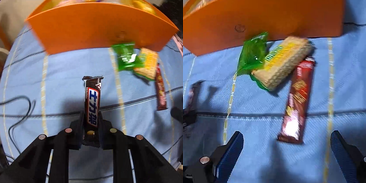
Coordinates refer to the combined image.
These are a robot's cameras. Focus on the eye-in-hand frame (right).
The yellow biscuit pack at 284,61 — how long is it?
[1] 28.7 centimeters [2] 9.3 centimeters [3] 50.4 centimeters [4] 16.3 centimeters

2

